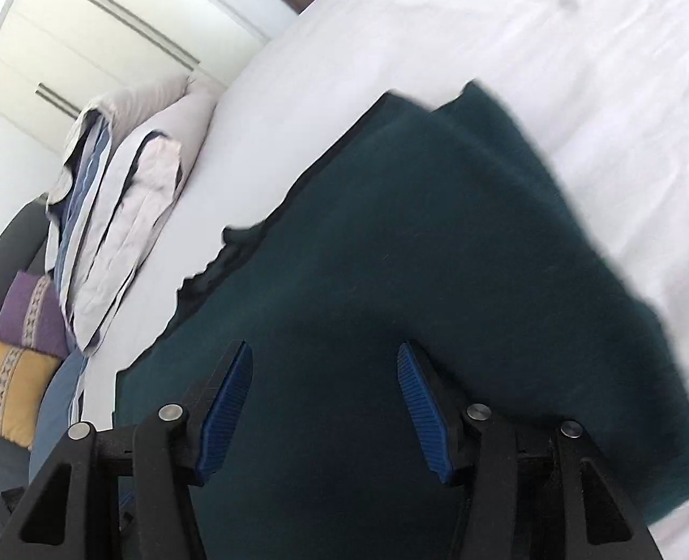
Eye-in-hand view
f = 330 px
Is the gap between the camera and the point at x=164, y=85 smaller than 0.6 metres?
no

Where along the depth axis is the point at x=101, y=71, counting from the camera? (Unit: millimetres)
1421 millimetres

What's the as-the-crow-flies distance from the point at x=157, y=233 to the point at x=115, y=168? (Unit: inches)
6.7 inches

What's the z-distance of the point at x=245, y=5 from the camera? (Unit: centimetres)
169.5 centimetres

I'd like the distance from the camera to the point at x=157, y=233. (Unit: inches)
23.4 inches

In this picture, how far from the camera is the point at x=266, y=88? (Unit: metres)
0.568 metres

